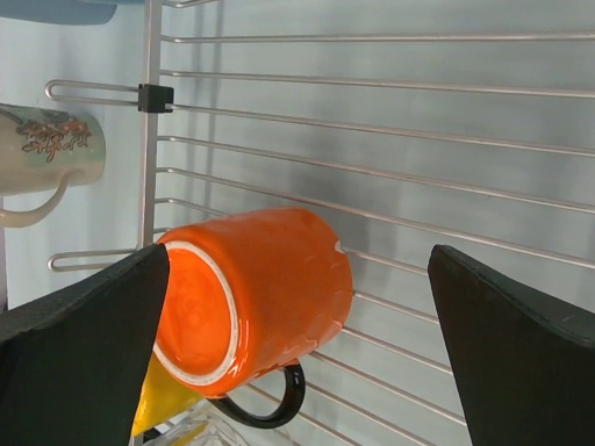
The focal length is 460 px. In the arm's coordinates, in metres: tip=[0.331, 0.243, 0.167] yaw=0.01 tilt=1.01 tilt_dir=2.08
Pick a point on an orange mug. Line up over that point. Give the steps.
Orange mug: at (262, 283)
Where the gripper would land: (451, 220)
Gap right in the picture ≈ -0.046 m
Gap up in the picture ≈ -0.023 m
Picture right, in the arm's axes = (cos(yaw), sin(yaw)) = (cos(0.01), sin(0.01)) = (1.000, 0.010)
Picture up, in the arm's axes = (-sin(yaw), cos(yaw)) = (-0.010, 1.000)
Move = gap right × picture right + gap up × picture up = -0.046 × (1.000, 0.010) + (-0.023) × (-0.010, 1.000) = (-0.046, -0.023) m
Target = tip + move = (0.331, 0.243) + (-0.046, -0.023) = (0.285, 0.220) m
Distance to move = √((-0.046)² + (-0.023)²) = 0.051 m
Lined up to begin with (within 0.02 m)? 0.051 ≥ 0.02, so no
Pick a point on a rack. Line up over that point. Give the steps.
Rack: at (460, 98)
Where the gripper would land: (451, 220)
Gap right in the picture ≈ 0.006 m
Gap up in the picture ≈ 0.070 m
Picture right, in the arm's axes = (cos(yaw), sin(yaw)) = (cos(0.01), sin(0.01)) = (1.000, 0.010)
Picture up, in the arm's axes = (-sin(yaw), cos(yaw)) = (-0.010, 1.000)
Move = gap right × picture right + gap up × picture up = 0.006 × (1.000, 0.010) + 0.070 × (-0.010, 1.000) = (0.005, 0.070) m
Target = tip + move = (0.331, 0.243) + (0.005, 0.070) = (0.336, 0.313) m
Distance to move = √(0.005² + 0.070²) = 0.070 m
Lined up to begin with (within 0.02 m)? 0.070 ≥ 0.02, so no
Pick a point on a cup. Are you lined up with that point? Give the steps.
Cup: at (34, 7)
Where the gripper would land: (451, 220)
Gap right in the picture ≈ -0.319 m
Gap up in the picture ≈ 0.169 m
Picture right, in the arm's axes = (cos(yaw), sin(yaw)) = (cos(0.01), sin(0.01)) = (1.000, 0.010)
Picture up, in the arm's axes = (-sin(yaw), cos(yaw)) = (-0.010, 1.000)
Move = gap right × picture right + gap up × picture up = -0.319 × (1.000, 0.010) + 0.169 × (-0.010, 1.000) = (-0.321, 0.166) m
Target = tip + move = (0.331, 0.243) + (-0.321, 0.166) = (0.010, 0.409) m
Distance to move = √((-0.321)² + 0.166²) = 0.361 m
Lined up (within 0.02 m)? 0.361 ≥ 0.02, so no
